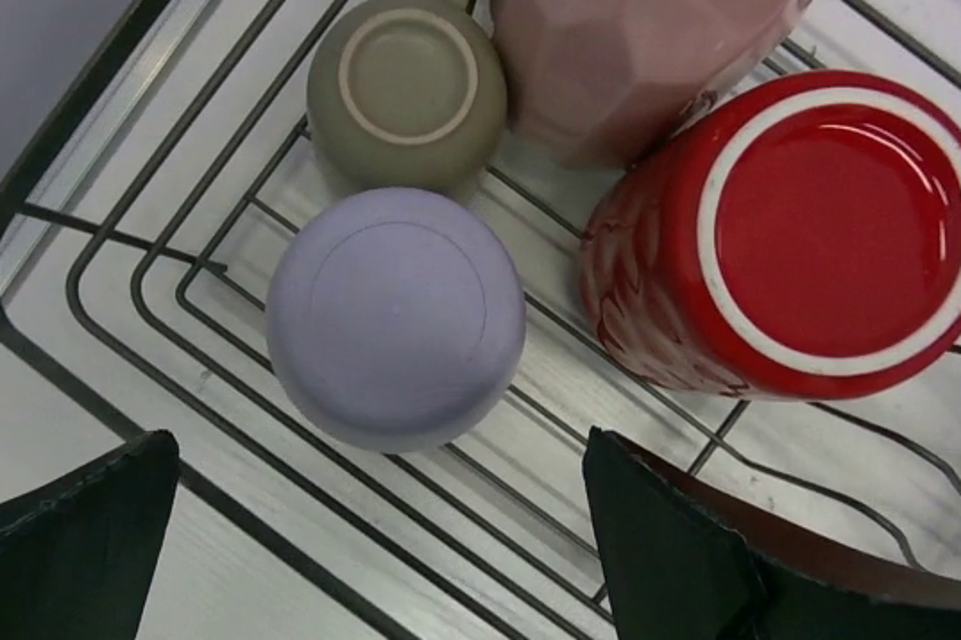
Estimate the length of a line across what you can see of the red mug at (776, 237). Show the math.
Physical size ≈ 7.9 cm
Edge pixels: (776, 81), (776, 397)
Size in pixels = 397 - 81 = 316 px
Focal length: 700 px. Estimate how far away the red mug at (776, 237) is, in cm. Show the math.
Depth = focal length × physical size / size in pixels = 700 × 7.9 / 316 = 17.5 cm
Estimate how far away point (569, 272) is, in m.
0.276
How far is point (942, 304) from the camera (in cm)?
16.9
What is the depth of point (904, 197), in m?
0.169
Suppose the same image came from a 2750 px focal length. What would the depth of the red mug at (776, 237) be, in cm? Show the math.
Depth = focal length × physical size / size in pixels = 2750 × 7.9 / 316 = 68.8 cm
